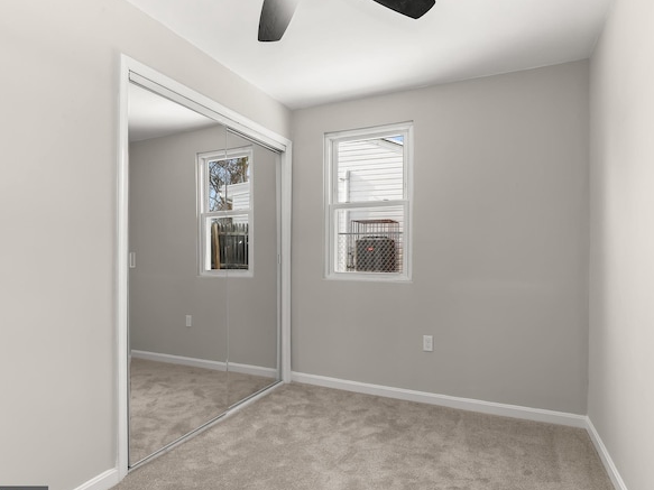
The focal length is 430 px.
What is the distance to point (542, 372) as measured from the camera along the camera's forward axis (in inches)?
118

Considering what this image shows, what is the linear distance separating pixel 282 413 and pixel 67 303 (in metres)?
1.75

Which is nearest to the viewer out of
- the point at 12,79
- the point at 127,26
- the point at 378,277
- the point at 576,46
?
the point at 12,79

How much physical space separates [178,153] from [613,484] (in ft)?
9.77

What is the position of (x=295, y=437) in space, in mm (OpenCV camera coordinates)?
(-199, 1218, 2700)

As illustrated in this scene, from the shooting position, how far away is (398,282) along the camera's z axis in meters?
3.45

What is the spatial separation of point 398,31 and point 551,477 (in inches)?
102

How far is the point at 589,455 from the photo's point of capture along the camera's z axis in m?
2.49

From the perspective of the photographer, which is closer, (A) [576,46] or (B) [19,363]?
(B) [19,363]

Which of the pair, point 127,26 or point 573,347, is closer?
point 127,26

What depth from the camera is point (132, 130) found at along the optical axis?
2.27 metres

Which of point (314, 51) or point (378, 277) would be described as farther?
point (378, 277)

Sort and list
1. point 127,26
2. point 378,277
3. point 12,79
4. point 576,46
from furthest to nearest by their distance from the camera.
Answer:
1. point 378,277
2. point 576,46
3. point 127,26
4. point 12,79

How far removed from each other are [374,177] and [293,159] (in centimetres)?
76

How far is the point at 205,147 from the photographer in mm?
2854

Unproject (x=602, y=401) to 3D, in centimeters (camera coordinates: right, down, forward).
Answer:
(158, 90, 248)

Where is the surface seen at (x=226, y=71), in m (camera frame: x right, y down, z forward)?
(-0.71, -1.22, 3.00)

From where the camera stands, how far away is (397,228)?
3554 mm

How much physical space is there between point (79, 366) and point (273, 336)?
1.88 meters

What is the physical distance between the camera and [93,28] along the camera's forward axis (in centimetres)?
203

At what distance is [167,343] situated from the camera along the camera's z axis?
8.30 ft

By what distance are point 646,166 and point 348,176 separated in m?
2.30

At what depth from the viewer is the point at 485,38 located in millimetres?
2620
